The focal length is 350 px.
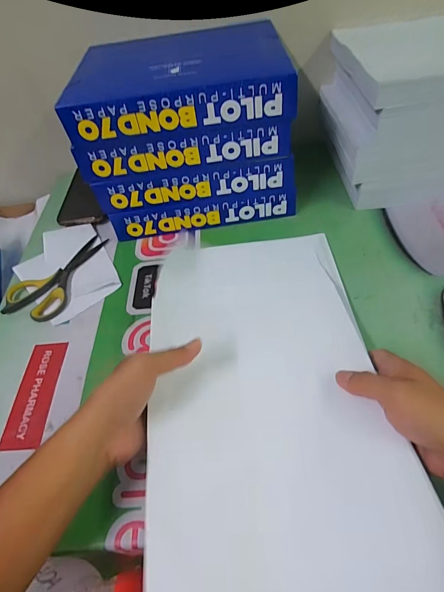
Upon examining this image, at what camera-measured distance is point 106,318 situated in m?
0.452

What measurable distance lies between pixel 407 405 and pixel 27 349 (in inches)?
16.26

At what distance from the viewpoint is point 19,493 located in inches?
9.47

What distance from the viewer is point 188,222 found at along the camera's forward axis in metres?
0.533

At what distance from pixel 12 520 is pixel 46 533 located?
0.095 feet

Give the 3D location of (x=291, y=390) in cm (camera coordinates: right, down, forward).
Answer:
(6.7, 9.0, 33.6)

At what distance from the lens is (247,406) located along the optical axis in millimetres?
331

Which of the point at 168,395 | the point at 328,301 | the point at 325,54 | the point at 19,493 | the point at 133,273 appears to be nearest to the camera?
the point at 19,493

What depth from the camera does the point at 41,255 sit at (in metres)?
0.535

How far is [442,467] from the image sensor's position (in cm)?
26.9

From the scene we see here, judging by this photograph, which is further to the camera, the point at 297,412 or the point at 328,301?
the point at 328,301

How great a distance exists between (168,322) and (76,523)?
0.194 meters

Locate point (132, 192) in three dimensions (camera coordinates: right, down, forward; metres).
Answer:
(-0.125, -0.144, 0.488)

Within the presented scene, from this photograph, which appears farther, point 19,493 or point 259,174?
point 259,174

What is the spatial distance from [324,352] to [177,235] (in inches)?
11.68

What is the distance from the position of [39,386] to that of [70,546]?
0.166 metres

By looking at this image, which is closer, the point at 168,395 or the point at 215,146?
the point at 168,395

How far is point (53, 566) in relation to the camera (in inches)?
14.43

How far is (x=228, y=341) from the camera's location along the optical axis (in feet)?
1.219

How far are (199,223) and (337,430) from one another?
351 mm

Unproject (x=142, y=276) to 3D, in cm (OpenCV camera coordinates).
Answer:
(-11.2, -2.7, 49.7)

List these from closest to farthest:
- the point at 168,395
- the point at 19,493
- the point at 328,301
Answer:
the point at 19,493
the point at 168,395
the point at 328,301

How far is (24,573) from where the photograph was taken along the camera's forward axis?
24.1cm
